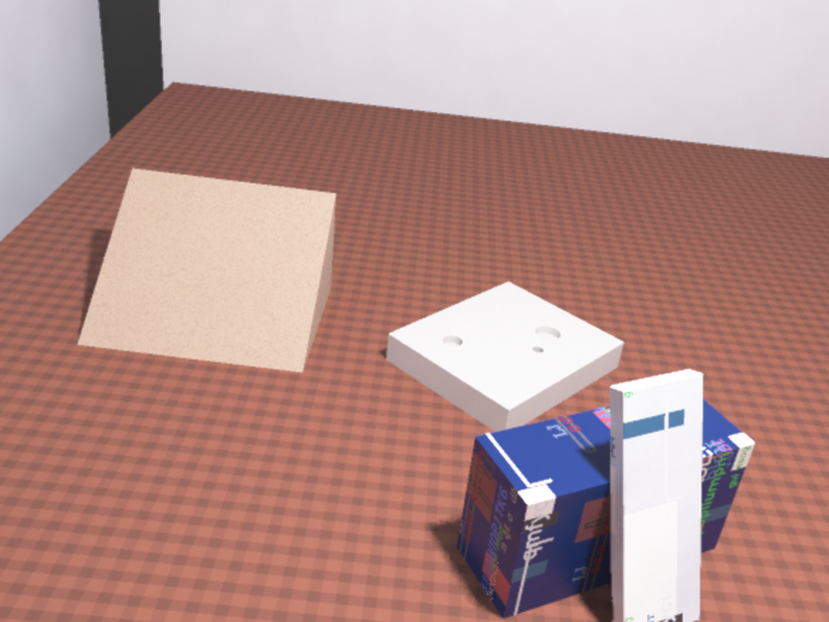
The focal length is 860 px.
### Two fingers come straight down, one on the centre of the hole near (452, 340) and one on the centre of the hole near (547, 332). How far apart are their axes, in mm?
74

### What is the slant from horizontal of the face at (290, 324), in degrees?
34

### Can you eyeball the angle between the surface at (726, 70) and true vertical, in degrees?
0

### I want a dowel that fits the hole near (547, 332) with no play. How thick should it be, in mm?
19

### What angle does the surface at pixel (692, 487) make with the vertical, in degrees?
21

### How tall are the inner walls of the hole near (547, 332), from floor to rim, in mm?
6

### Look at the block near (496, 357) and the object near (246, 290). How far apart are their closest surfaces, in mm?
55

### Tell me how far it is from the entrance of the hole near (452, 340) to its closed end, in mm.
6

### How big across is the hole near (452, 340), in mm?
15

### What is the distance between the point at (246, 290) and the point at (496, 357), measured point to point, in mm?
185

